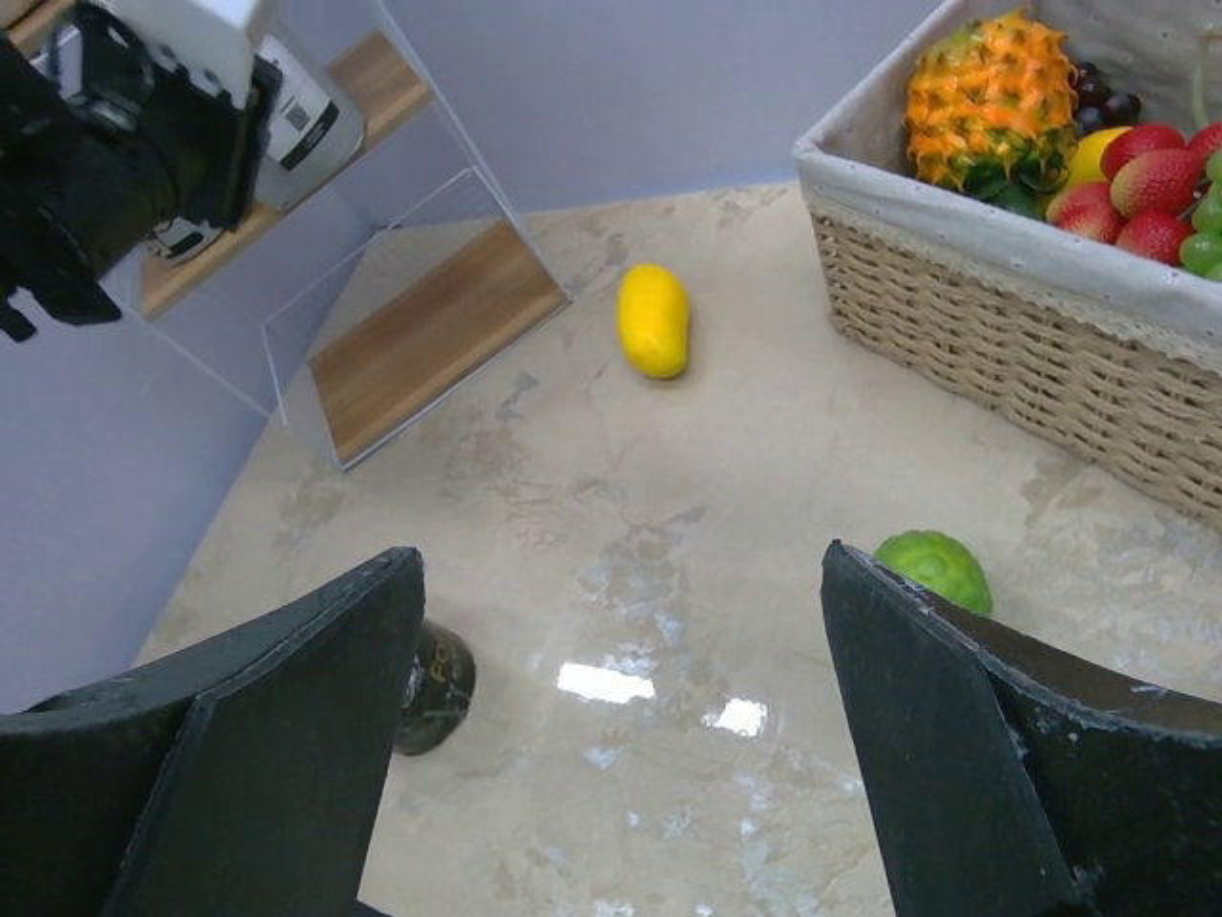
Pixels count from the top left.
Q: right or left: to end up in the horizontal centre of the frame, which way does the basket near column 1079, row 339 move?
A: left
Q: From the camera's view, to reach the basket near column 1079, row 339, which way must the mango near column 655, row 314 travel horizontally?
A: right
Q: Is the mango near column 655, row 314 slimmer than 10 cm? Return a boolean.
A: true
